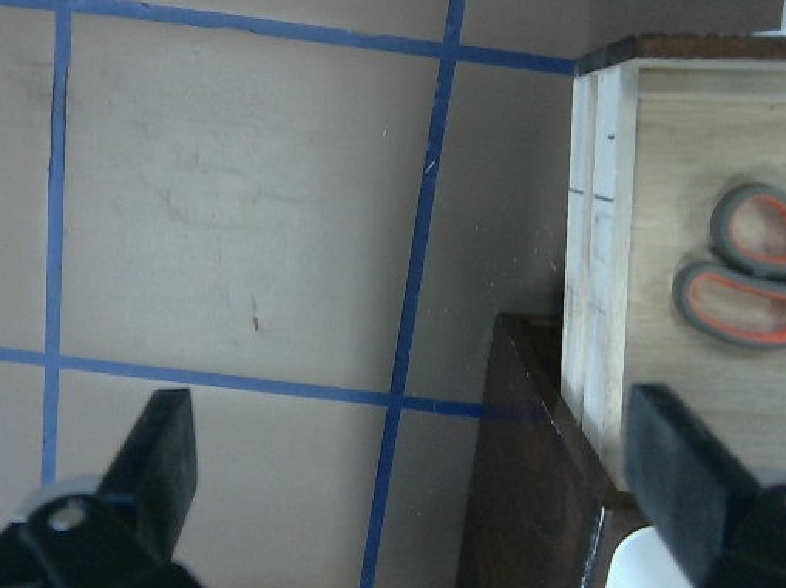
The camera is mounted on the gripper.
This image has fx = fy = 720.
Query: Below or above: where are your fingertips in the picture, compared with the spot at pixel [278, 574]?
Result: above
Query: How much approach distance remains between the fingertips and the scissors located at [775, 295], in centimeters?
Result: 19.8 centimeters
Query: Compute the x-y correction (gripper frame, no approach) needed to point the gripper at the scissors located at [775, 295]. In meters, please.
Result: 0.191 meters right, then 0.041 meters down
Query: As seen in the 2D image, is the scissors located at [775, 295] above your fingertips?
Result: yes
